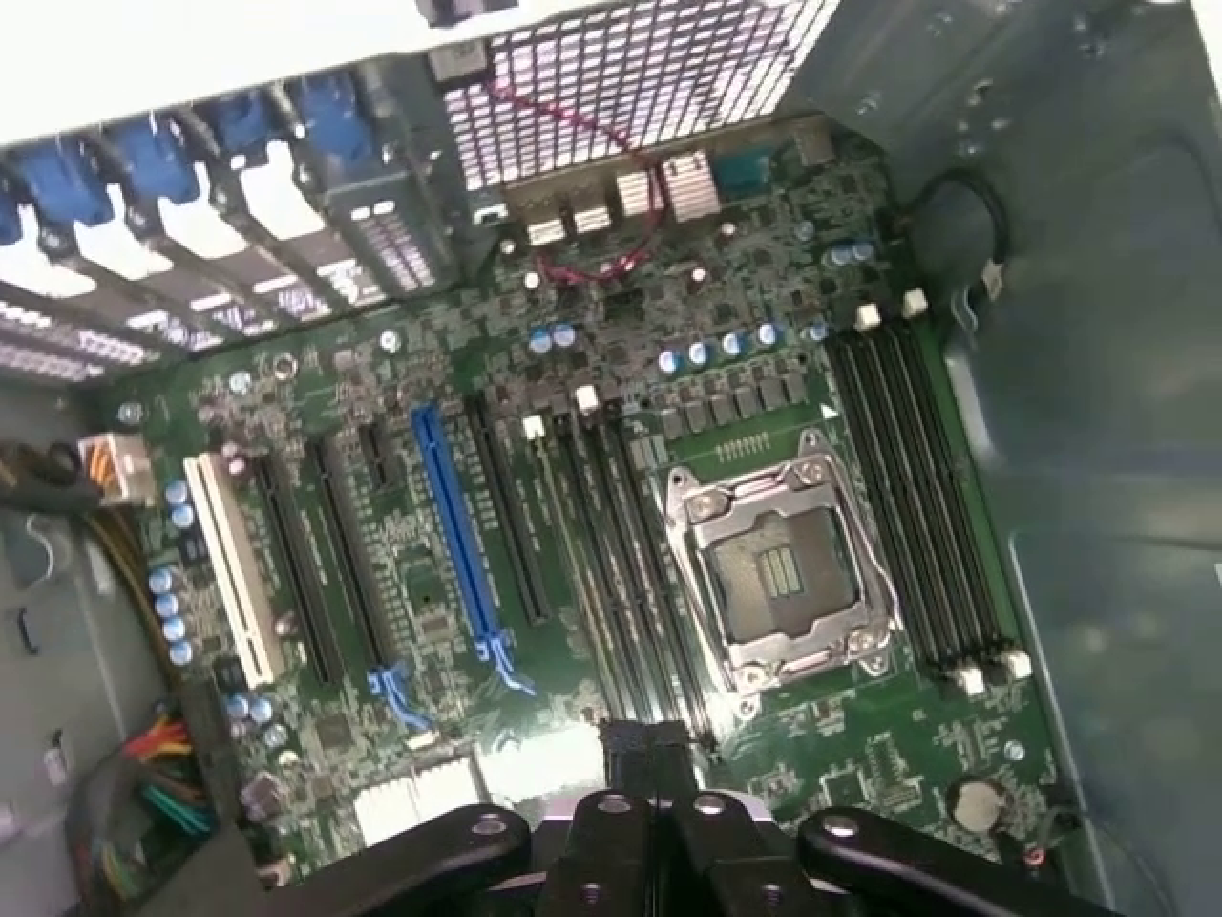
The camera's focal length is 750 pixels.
Question: Not the length, the width: how wide is the CPU socket? Measure in centimeters. Just the number.
Answer: 7.5

Question: Need depth of the motherboard from the camera. Measure in centimeters. Just the number.
Answer: 29.3

